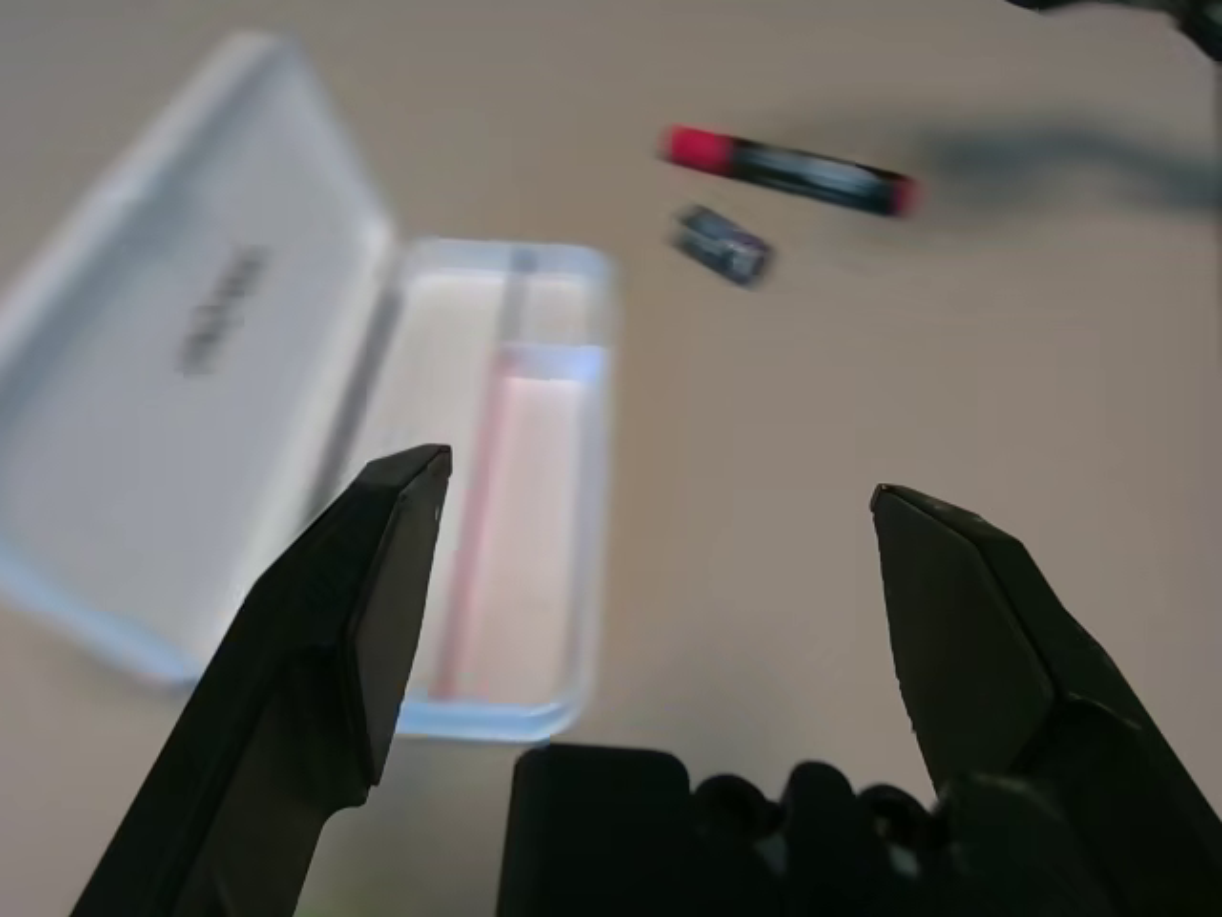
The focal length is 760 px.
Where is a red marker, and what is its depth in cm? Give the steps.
Pixel: (860, 186)
Edge pixels: (663, 141), (912, 199)
Span in pixels = sqrt((912 - 663)**2 + (199 - 141)**2) = 256 px
Real span ~ 12.5 cm
Distance from the camera = focal length * real span / span in pixels = 760 * 12.5 / 256 = 37.1 cm
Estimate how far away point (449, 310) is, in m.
0.30
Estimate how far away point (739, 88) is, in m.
0.42
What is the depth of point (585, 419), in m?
0.26
